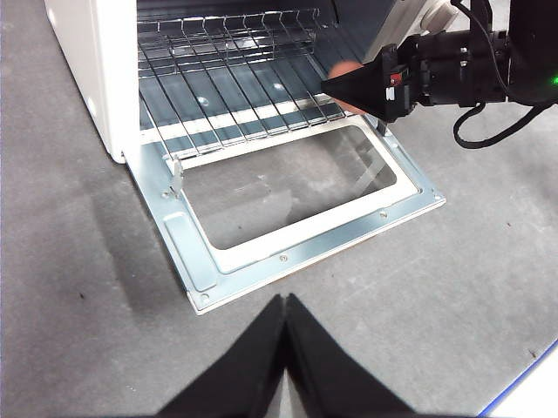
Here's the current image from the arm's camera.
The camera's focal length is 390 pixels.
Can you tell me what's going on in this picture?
A black robotic gripper is holding a reddish, rounded object by the rack of a small white oven whose door is open, on a grey surface.
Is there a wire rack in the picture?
Yes, there is a dark wire rack.
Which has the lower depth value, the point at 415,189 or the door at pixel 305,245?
the door at pixel 305,245
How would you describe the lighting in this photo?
Bright and fairly even.
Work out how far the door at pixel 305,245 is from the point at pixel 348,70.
7.5 in
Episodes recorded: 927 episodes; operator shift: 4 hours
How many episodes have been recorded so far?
927 episodes have been recorded.
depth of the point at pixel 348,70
16.2 in
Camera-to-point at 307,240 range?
14.2 in
